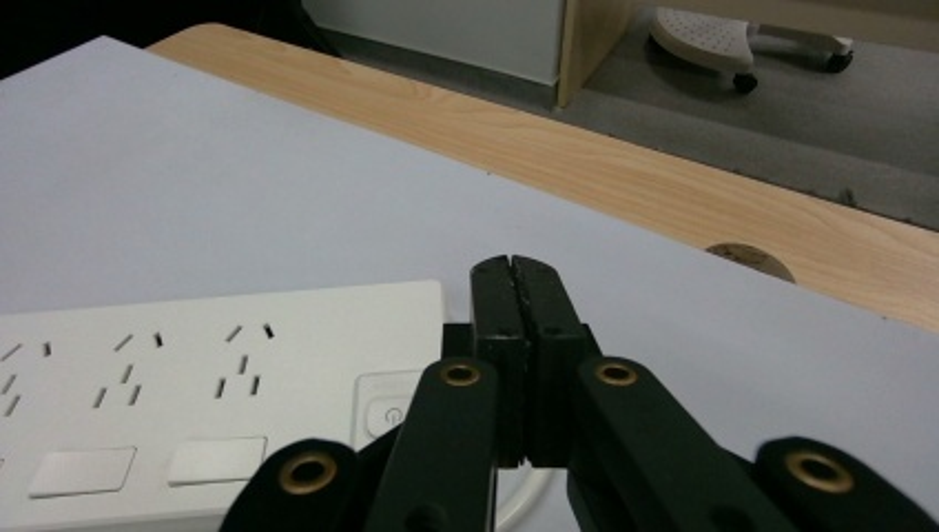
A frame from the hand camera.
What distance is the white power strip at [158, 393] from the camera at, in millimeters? Estimated at 173 mm.
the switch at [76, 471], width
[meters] That'd be about 0.014 m.
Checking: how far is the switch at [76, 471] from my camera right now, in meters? Looks like 0.156 m.
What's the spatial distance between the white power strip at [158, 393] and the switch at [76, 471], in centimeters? Straight line: 3.1 cm.
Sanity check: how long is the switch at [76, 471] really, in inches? It measures roughly 1.1 in.
